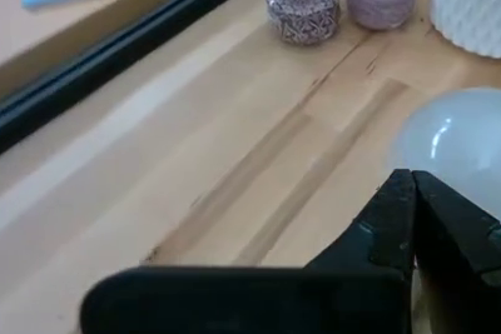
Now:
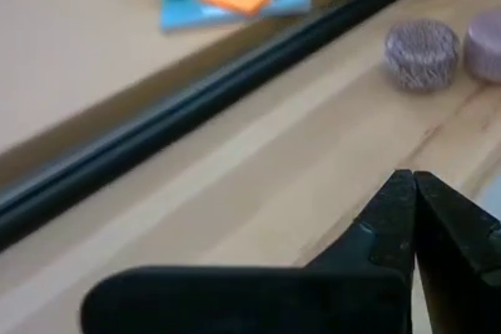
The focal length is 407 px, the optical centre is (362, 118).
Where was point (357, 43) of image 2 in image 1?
[244, 3]
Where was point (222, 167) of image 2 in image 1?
[107, 138]
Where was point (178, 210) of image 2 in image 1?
[61, 187]
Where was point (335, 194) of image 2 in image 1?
[225, 150]
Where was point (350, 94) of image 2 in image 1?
[238, 54]
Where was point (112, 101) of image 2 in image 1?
out of view
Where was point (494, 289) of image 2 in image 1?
on the gripper
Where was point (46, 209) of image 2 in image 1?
out of view
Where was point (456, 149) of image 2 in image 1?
[342, 95]
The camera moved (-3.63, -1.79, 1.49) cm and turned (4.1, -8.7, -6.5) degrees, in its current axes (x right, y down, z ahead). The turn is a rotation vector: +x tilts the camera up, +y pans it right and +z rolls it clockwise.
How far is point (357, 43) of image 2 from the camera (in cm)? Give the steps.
Same point in image 1: (244, 3)
Lens distortion: small
Corrected for the turn = (244, 3) rotated by (-4.1, 8.7, 6.5) degrees = (321, 28)
Shift in x = 321 - 357 = -36 px
Pixels from centre = 321 - 362 = -41 px
Depth = (focal length * move right - pixels from centre * move ahead) / shift = (407 * (-3.63) - (-41) * 1.49) / (-36) = (-1477.41 - (-61.09)) / (-36) = -1416.32 / (-36) = 39.3 cm
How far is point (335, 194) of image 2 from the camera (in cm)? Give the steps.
Same point in image 1: (225, 150)
Lens distortion: small
Corrected for the turn = (225, 150) rotated by (-4.1, 8.7, 6.5) degrees = (286, 166)
Shift in x = 286 - 335 = -49 px
Pixels from centre = 286 - 362 = -76 px
Depth = (focal length * move right - pixels from centre * move ahead) / shift = (407 * (-3.63) - (-76) * 1.49) / (-49) = (-1477.41 - (-113.24)) / (-49) = -1364.17 / (-49) = 27.8 cm
